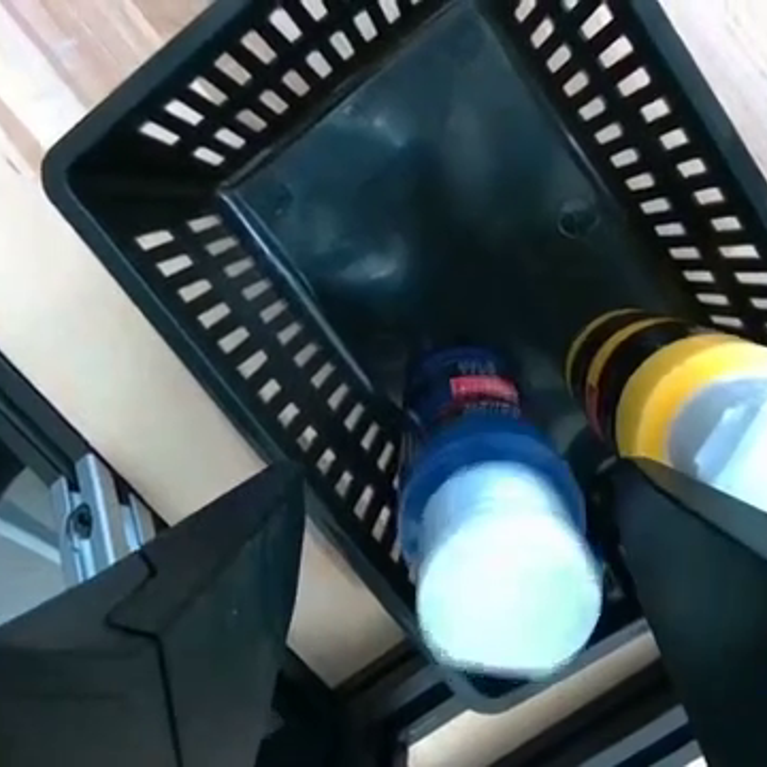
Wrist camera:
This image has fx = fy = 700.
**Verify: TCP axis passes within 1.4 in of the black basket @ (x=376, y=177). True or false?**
False.

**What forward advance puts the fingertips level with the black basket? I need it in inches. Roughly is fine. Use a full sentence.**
Ignoring sideways offset, the black basket is ahead of the fingertips along the tool axis by 4 in.

